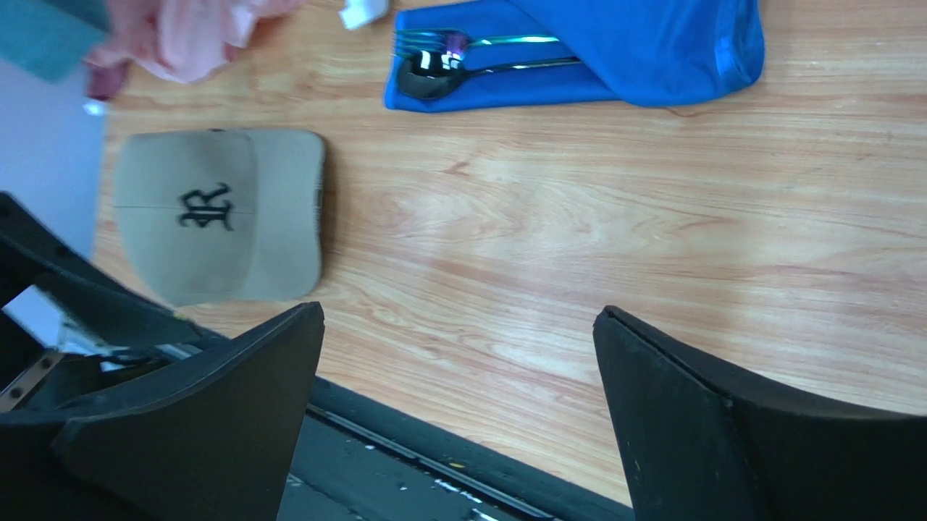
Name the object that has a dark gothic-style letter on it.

a baseball cap

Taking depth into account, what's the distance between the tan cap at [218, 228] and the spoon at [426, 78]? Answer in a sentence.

From the tan cap at [218, 228] to the spoon at [426, 78] it is 9.2 inches.

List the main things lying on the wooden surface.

cap, fork, spoon, blue cloth, pink fabric

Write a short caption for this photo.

Gripper above a wooden table with a cap and cutlery

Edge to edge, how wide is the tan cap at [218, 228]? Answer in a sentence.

The tan cap at [218, 228] is roughly 7.3 inches across.

